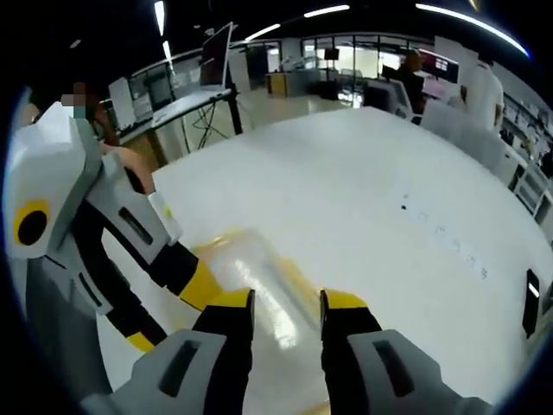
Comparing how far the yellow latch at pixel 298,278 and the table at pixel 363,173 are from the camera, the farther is the table.
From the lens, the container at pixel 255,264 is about 0.23 m away.
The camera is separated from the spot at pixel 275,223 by 0.27 m.
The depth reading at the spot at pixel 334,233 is 0.25 m.
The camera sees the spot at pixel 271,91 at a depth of 4.38 m.
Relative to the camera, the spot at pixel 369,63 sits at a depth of 3.29 m.
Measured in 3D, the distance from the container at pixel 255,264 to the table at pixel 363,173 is 0.27 m.
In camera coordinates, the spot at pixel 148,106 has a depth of 3.15 m.
